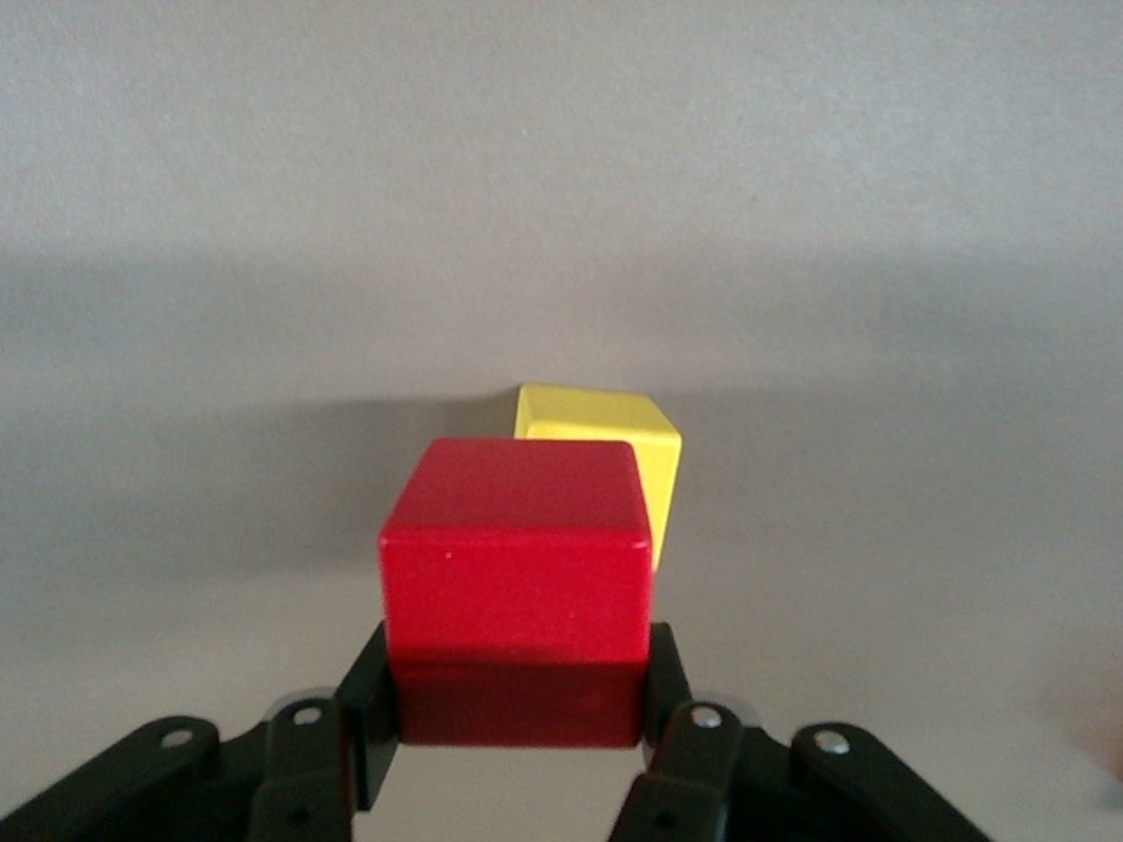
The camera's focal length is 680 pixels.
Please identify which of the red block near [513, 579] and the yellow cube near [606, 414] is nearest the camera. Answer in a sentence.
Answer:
Of the red block near [513, 579] and the yellow cube near [606, 414], nearest the camera position is the red block.
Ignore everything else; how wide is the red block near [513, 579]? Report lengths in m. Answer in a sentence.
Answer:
The real width of the red block near [513, 579] is roughly 0.049m.
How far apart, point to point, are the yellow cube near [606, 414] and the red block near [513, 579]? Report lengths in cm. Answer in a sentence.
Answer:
Taking depth into account, the yellow cube near [606, 414] and the red block near [513, 579] are 11.5cm apart.
